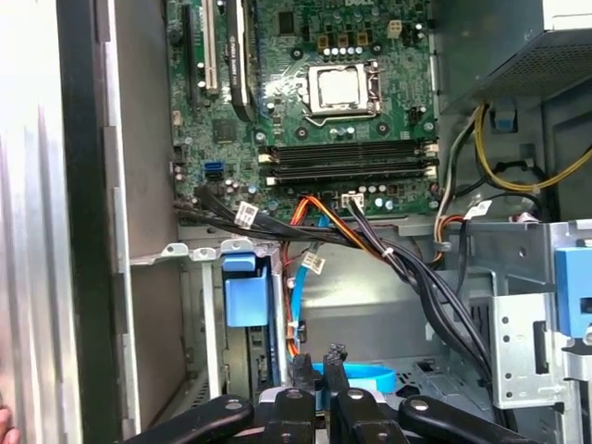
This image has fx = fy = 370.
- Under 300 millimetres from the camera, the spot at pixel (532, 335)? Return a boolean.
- True
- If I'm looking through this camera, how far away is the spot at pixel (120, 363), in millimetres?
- 187 millimetres.
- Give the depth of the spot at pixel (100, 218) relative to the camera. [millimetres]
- 182 millimetres.
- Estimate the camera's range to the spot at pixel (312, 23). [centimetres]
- 34.0 centimetres.
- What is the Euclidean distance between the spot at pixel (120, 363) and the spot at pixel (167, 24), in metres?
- 0.304 metres.
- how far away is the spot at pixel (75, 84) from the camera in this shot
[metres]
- 0.182 metres.
